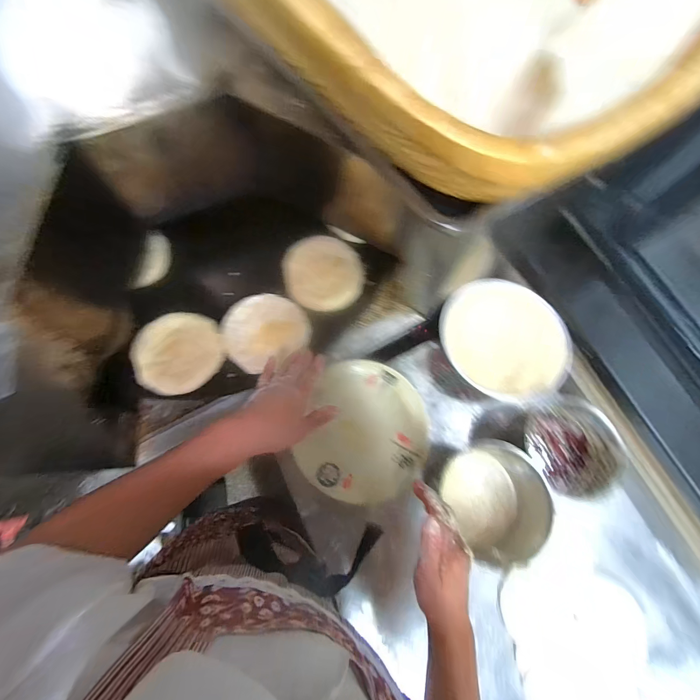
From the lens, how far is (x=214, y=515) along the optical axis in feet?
1.94

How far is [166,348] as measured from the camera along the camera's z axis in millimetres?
560

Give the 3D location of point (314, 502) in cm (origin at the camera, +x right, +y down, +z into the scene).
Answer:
(-6.3, 27.5, 59.6)

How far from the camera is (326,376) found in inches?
24.98

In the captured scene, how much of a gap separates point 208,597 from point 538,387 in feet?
1.95

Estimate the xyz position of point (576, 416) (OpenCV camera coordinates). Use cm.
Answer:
(41.2, 12.1, 60.3)

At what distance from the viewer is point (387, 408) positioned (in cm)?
64.7

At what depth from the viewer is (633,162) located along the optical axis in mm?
554

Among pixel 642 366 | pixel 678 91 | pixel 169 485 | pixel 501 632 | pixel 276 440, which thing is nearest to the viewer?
pixel 678 91

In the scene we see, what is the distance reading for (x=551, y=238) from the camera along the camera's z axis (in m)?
0.68

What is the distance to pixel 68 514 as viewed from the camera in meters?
0.31

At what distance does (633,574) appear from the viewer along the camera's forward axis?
22.82 inches

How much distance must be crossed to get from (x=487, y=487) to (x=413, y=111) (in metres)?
0.58

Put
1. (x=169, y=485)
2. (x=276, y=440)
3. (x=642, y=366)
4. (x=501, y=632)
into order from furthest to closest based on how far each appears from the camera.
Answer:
(x=642, y=366), (x=501, y=632), (x=276, y=440), (x=169, y=485)

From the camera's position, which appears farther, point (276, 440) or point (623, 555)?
point (623, 555)

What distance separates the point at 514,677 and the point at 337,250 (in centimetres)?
76.4

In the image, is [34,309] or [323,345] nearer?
[34,309]

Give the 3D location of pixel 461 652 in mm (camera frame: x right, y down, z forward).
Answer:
(116, 316, 346)

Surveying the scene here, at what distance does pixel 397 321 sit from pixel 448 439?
25.3cm

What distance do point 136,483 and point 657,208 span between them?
2.823ft

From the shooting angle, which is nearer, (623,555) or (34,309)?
(34,309)

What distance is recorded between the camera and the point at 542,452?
23.49 inches

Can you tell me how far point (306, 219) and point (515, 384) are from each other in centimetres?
49.7
